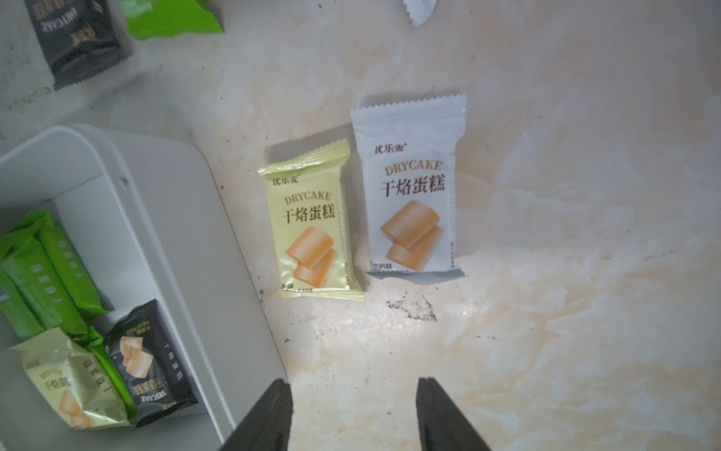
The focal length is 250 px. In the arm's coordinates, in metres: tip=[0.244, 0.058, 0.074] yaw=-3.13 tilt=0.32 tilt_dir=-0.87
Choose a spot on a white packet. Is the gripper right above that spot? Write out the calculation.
White packet: at (409, 135)
Where the gripper would land: (378, 299)
Gap right in the image ≈ 0.015 m
Gap up in the image ≈ 0.087 m
Image right, in the arm's axes = (cos(yaw), sin(yaw)) = (cos(-3.13), sin(-3.13)) = (-1.000, -0.012)
Image up, in the arm's axes = (-sin(yaw), cos(yaw)) = (0.012, -1.000)
Move = gap right × image right + gap up × image up = 0.015 × (-1.000, -0.012) + 0.087 × (0.012, -1.000) = (-0.014, -0.087) m
New position = tip + move = (0.244, 0.058) + (-0.014, -0.087) = (0.230, -0.029) m
Distance to move = √((-0.014)² + (-0.087)²) = 0.088 m
Lined up (within 0.02 m)? 0.088 ≥ 0.02, so no
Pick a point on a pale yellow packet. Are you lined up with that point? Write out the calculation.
Pale yellow packet: at (306, 191)
Where the gripper would land: (378, 299)
Gap right in the image ≈ -0.038 m
Gap up in the image ≈ 0.061 m
Image right, in the arm's axes = (cos(yaw), sin(yaw)) = (cos(-3.13), sin(-3.13)) = (-1.000, -0.012)
Image up, in the arm's axes = (-sin(yaw), cos(yaw)) = (0.012, -1.000)
Move = gap right × image right + gap up × image up = -0.038 × (-1.000, -0.012) + 0.061 × (0.012, -1.000) = (0.039, -0.061) m
New position = tip + move = (0.244, 0.058) + (0.039, -0.061) = (0.283, -0.003) m
Distance to move = √(0.039² + (-0.061)²) = 0.072 m
Lined up (within 0.02 m)? 0.072 ≥ 0.02, so no
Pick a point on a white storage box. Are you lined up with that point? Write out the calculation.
White storage box: at (126, 188)
Where the gripper would land: (378, 299)
Gap right in the image ≈ -0.108 m
Gap up in the image ≈ 0.064 m
Image right, in the arm's axes = (cos(yaw), sin(yaw)) = (cos(-3.13), sin(-3.13)) = (-1.000, -0.012)
Image up, in the arm's axes = (-sin(yaw), cos(yaw)) = (0.012, -1.000)
Move = gap right × image right + gap up × image up = -0.108 × (-1.000, -0.012) + 0.064 × (0.012, -1.000) = (0.109, -0.063) m
New position = tip + move = (0.244, 0.058) + (0.109, -0.063) = (0.353, -0.005) m
Distance to move = √(0.109² + (-0.063)²) = 0.126 m
Lined up (within 0.02 m)? 0.126 ≥ 0.02, so no
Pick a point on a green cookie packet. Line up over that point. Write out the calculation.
Green cookie packet: at (154, 17)
Where the gripper would land: (378, 299)
Gap right in the image ≈ -0.121 m
Gap up in the image ≈ 0.145 m
Image right, in the arm's axes = (cos(yaw), sin(yaw)) = (cos(-3.13), sin(-3.13)) = (-1.000, -0.012)
Image up, in the arm's axes = (-sin(yaw), cos(yaw)) = (0.012, -1.000)
Move = gap right × image right + gap up × image up = -0.121 × (-1.000, -0.012) + 0.145 × (0.012, -1.000) = (0.123, -0.144) m
New position = tip + move = (0.244, 0.058) + (0.123, -0.144) = (0.367, -0.086) m
Distance to move = √(0.123² + (-0.144)²) = 0.189 m
Lined up before moving (within 0.02 m)? 0.189 ≥ 0.02, so no
